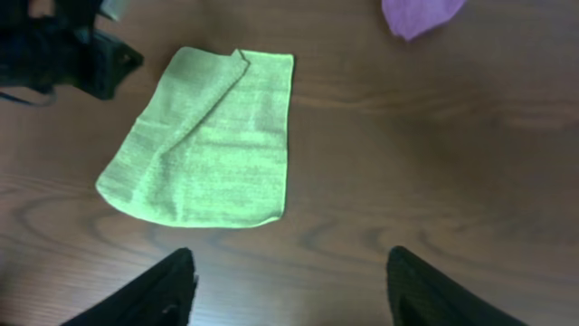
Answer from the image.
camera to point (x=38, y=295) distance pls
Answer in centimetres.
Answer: 42.2cm
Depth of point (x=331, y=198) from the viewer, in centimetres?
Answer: 44.4cm
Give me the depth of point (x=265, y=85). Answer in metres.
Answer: 0.492m
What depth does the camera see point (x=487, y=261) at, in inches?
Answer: 16.4in
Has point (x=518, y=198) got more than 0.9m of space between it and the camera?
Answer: No
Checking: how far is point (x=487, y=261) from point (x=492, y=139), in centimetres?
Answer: 18.6cm
